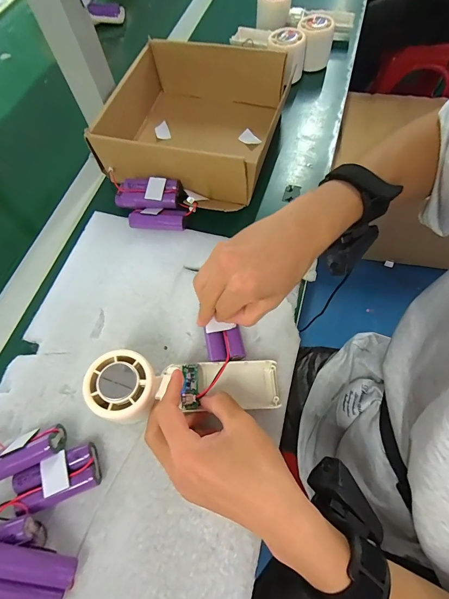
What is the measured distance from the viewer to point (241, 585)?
0.776 feet

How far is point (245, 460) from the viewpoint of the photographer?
0.214 m

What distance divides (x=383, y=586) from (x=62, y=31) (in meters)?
0.563

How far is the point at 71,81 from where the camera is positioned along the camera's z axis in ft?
1.252

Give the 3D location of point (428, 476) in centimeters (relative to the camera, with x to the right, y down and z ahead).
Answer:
(15.9, 13.9, 24.2)

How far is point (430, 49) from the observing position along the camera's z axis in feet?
3.460

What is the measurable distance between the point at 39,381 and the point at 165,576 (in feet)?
0.671

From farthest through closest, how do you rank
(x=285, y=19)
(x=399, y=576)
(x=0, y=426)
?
(x=285, y=19)
(x=0, y=426)
(x=399, y=576)

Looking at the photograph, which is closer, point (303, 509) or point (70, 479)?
point (303, 509)

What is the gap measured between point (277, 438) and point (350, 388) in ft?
0.553

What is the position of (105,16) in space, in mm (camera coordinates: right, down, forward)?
(-226, -538, 589)

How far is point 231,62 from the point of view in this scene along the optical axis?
43.2 cm

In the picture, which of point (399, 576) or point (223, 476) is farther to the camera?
point (399, 576)

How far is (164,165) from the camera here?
0.366m

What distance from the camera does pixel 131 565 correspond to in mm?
244

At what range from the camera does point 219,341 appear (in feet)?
0.981

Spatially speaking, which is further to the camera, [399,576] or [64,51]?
[64,51]

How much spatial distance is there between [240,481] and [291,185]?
344 millimetres

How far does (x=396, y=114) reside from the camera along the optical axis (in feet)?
3.330

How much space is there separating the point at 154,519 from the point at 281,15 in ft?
2.433

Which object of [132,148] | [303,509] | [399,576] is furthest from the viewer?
[132,148]

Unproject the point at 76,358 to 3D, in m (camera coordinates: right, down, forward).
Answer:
(-0.151, 0.061, 0.318)

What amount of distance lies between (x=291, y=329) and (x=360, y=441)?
0.555 feet
